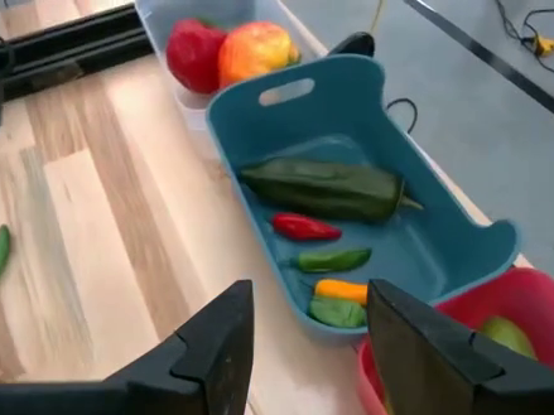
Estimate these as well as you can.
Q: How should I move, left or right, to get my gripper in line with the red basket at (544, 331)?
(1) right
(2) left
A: (1)
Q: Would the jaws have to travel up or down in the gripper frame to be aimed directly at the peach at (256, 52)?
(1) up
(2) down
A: (1)
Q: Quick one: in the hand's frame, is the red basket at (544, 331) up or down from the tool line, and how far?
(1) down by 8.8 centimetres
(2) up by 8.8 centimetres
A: (1)
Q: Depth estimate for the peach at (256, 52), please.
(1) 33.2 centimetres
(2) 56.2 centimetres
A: (1)
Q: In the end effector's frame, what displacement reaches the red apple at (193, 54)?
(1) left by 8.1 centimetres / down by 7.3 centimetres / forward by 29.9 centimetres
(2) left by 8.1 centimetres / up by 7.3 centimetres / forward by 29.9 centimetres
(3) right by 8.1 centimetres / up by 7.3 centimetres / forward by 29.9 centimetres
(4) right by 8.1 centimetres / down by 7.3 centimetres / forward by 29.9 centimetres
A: (2)
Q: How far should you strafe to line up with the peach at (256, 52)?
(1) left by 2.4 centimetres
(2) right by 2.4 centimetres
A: (1)
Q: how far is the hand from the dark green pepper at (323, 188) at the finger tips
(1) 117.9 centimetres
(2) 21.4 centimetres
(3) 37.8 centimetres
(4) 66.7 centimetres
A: (2)
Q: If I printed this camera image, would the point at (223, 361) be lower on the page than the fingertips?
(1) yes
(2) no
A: (1)
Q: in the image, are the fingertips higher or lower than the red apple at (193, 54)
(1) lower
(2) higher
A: (1)
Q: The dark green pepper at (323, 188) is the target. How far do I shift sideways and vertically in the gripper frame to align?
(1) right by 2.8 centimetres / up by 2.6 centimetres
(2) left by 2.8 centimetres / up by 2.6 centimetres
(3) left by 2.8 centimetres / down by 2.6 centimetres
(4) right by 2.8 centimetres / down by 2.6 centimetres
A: (4)
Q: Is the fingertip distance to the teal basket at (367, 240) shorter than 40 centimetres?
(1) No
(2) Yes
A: (2)
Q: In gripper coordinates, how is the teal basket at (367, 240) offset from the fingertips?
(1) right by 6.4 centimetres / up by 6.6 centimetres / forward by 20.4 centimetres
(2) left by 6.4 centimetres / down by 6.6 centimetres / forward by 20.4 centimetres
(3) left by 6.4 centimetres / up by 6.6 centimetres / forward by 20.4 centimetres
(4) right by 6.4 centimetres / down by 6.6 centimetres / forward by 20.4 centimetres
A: (4)
